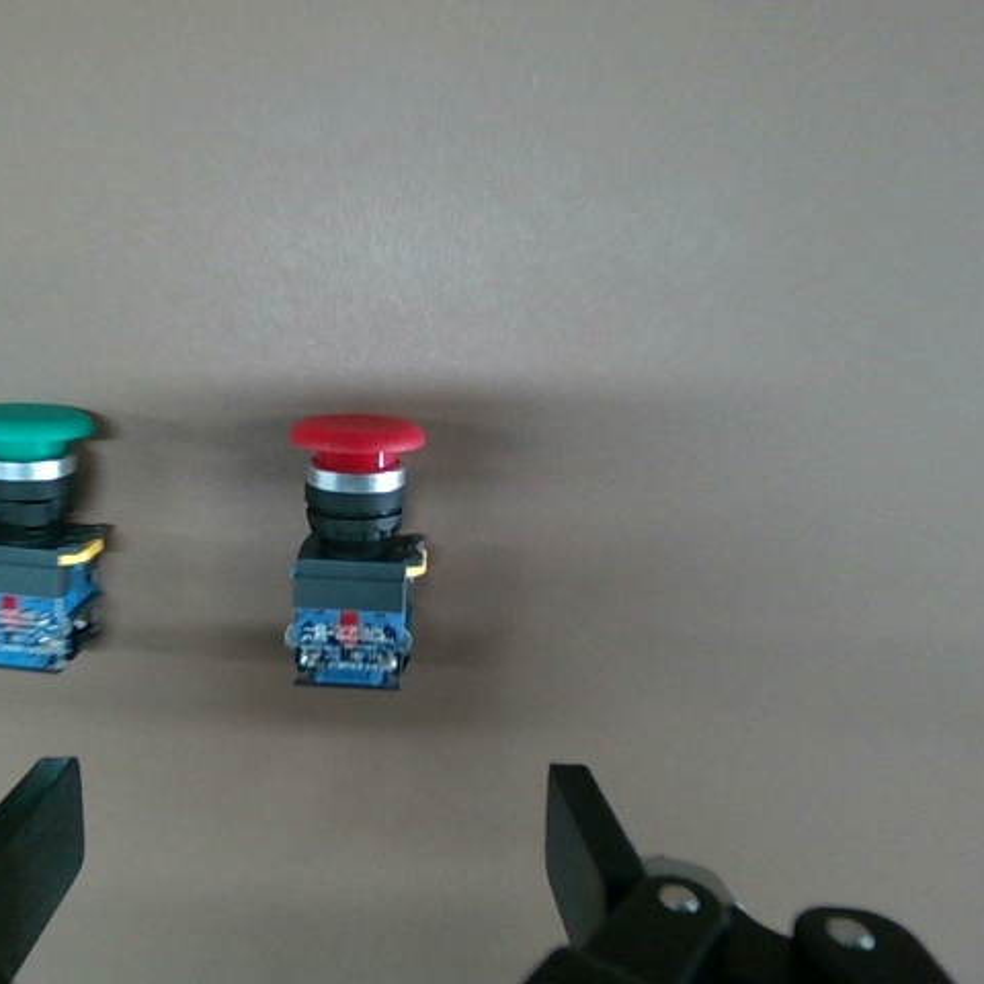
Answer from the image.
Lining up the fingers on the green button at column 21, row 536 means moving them 9.4 cm to the left and 3.9 cm up.
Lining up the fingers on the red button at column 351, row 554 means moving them 0.5 cm to the right and 3.4 cm up.
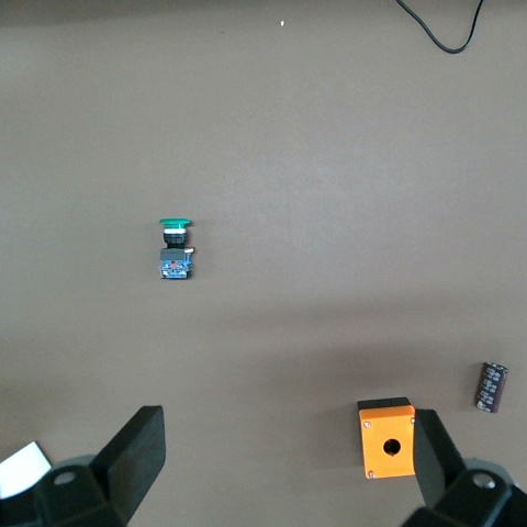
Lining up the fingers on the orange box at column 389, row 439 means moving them 10.0 cm to the right and 20.4 cm down.
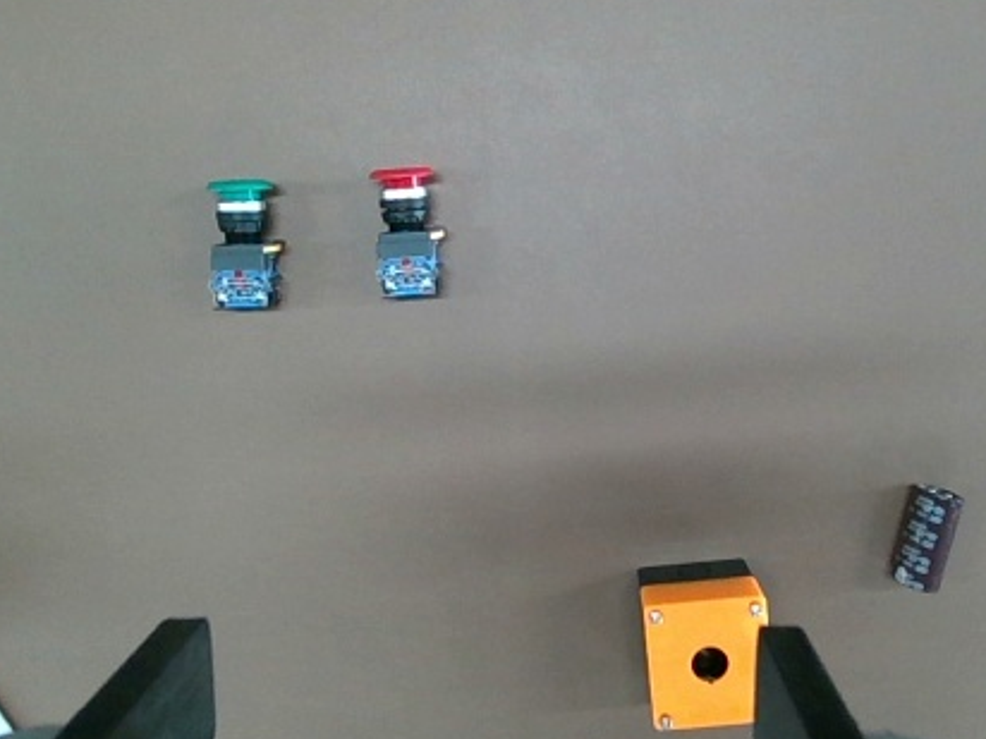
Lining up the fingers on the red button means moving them 7.2 cm to the left and 6.0 cm up.
